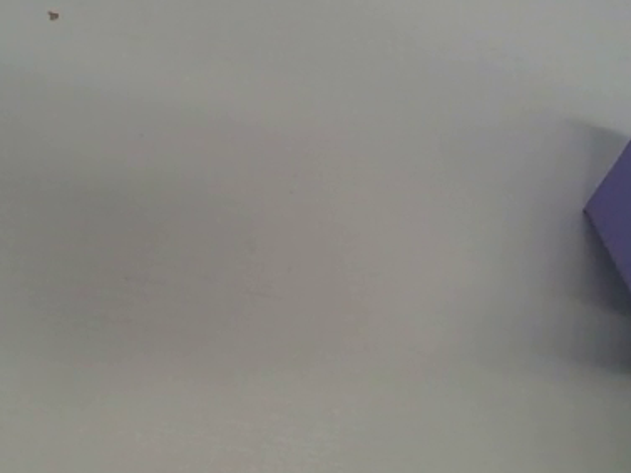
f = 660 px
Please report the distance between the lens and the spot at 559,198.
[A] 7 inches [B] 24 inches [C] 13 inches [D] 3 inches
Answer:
C
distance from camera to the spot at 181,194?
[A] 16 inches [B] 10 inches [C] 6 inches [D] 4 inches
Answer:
B
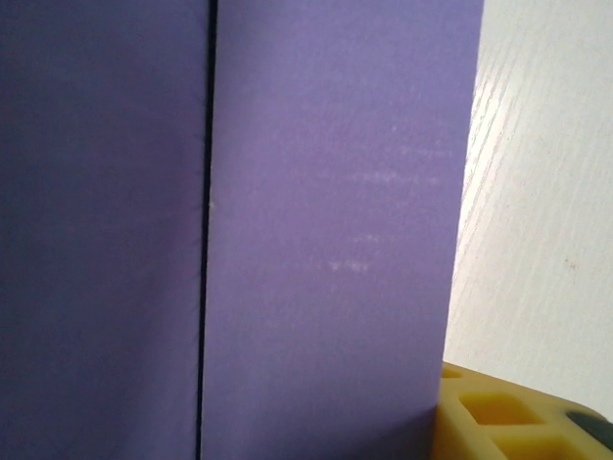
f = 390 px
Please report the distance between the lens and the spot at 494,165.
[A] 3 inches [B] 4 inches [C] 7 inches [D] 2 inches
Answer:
C
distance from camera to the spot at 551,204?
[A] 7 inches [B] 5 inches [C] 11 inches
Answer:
A
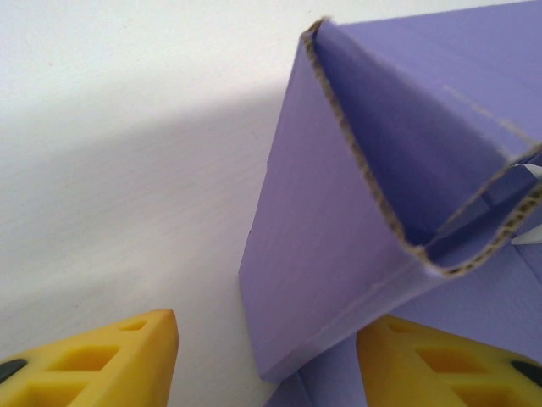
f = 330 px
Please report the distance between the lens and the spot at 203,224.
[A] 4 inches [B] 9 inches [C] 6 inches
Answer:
C
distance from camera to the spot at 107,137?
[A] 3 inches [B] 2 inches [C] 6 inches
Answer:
C
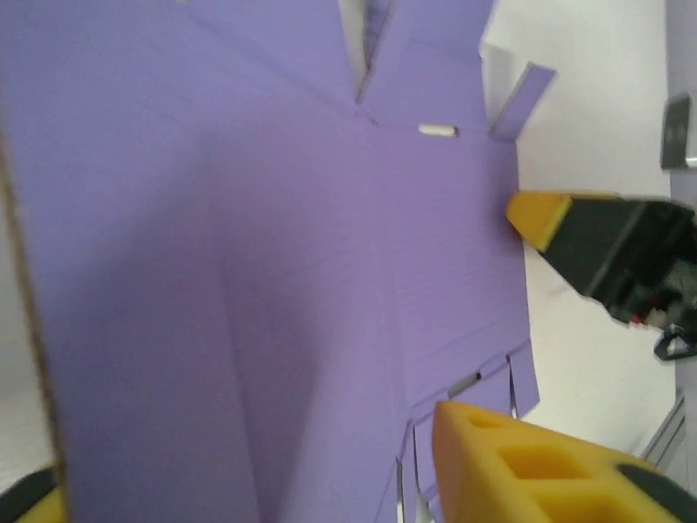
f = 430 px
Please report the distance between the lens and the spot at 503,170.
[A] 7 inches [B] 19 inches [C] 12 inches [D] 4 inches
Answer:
C
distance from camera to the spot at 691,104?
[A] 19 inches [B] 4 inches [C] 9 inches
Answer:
C
